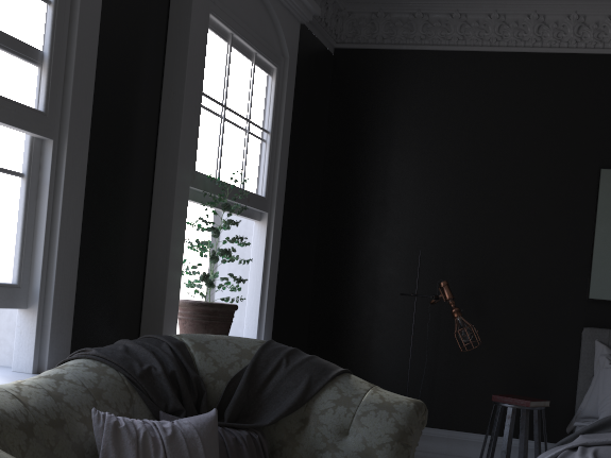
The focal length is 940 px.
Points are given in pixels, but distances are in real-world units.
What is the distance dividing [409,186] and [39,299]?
4592 millimetres

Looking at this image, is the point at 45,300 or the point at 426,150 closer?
the point at 45,300

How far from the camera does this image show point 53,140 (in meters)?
4.04

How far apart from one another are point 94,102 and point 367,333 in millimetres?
4104

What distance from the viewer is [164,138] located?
519 cm

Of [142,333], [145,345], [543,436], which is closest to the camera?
[145,345]

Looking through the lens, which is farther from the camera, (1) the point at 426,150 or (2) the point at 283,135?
(1) the point at 426,150

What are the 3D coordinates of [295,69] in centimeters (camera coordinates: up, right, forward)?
(115, -7, 697)

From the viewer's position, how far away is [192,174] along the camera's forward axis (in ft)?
17.8

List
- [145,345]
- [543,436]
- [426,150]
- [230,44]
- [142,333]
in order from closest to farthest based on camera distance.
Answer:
[145,345]
[142,333]
[230,44]
[543,436]
[426,150]

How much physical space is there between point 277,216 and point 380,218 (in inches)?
61.9

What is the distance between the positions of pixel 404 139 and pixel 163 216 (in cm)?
345

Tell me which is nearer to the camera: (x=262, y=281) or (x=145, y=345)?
(x=145, y=345)

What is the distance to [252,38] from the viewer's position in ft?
20.3

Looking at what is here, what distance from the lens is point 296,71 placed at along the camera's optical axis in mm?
7444

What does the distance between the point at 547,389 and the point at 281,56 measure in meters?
3.42

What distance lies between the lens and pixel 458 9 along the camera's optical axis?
315 inches

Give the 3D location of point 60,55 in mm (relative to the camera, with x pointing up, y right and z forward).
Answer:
(721, -1027, 4056)

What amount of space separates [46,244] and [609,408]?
4.42 meters

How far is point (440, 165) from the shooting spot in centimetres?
802

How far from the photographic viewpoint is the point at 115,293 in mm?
4853

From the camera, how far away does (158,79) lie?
5188 millimetres

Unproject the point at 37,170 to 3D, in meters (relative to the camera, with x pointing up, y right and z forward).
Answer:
(0.24, -1.12, 4.03)
